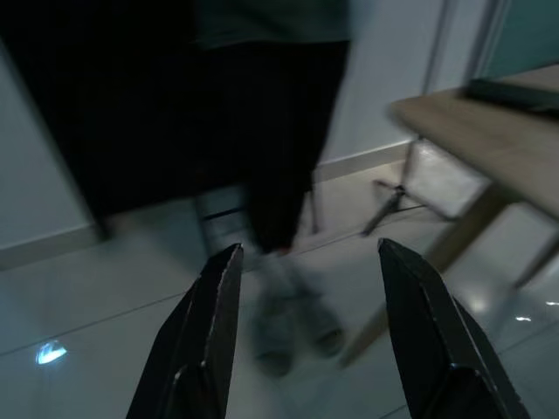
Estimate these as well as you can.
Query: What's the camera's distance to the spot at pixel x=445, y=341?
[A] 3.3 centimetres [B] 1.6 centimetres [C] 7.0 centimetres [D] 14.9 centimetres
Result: C
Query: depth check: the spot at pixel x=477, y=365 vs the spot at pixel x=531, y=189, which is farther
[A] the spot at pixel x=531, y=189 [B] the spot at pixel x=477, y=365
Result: A
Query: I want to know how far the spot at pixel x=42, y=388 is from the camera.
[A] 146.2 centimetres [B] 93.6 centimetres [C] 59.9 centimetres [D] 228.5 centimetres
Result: B
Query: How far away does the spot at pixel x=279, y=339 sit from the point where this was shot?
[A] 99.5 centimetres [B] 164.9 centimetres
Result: A
